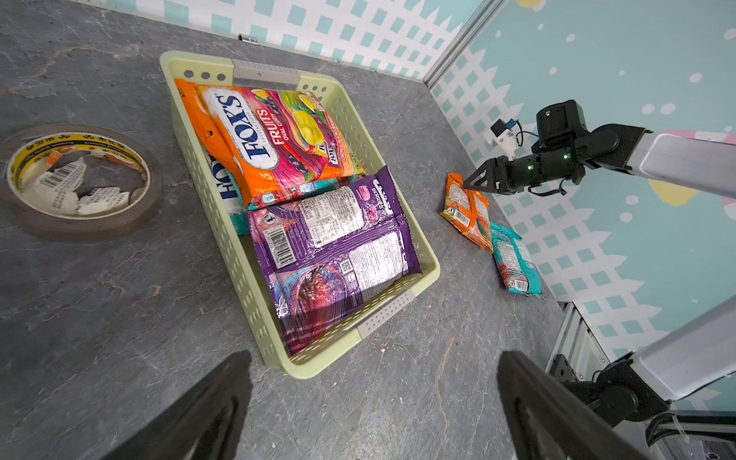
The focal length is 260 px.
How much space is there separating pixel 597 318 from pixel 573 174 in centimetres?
42.0

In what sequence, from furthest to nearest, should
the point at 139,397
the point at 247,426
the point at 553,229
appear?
the point at 553,229, the point at 247,426, the point at 139,397

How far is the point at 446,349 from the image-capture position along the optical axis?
0.378 m

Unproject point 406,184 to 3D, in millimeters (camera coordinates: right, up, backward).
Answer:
(67, 70, -501)

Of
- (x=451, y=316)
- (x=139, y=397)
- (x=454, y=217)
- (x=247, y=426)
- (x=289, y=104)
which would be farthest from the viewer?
(x=454, y=217)

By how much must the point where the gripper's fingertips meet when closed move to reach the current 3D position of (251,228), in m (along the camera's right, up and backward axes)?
(-0.111, 0.046, -0.143)

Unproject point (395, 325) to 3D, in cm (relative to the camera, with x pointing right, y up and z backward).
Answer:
(3.3, -13.0, -34.8)

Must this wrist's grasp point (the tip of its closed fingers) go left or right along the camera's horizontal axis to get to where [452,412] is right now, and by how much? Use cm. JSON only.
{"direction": "right", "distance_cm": 10.5}

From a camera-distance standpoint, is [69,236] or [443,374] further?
[443,374]

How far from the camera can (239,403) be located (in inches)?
3.48

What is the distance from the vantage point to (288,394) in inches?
9.73

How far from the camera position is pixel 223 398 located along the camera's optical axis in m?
0.080

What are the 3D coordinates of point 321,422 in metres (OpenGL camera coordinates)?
(-0.049, -0.183, -0.252)

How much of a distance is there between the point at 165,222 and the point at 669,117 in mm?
853

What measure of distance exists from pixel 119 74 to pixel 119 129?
0.074 metres

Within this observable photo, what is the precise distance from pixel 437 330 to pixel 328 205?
0.814 ft

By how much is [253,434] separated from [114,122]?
1.030 ft

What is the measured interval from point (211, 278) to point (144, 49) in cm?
28.8

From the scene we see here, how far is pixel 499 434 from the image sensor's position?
363mm

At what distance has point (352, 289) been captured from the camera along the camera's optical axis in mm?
275

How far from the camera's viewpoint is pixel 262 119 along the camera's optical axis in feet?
0.886

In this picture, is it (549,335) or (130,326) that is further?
(549,335)

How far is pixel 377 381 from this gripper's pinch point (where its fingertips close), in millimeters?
239

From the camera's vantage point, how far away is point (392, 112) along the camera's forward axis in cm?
59.3

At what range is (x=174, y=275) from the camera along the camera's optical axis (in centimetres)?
23.7

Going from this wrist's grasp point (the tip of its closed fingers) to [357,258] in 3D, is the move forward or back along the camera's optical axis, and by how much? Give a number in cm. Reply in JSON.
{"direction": "forward", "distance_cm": 18.2}

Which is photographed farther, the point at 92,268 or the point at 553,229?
the point at 553,229
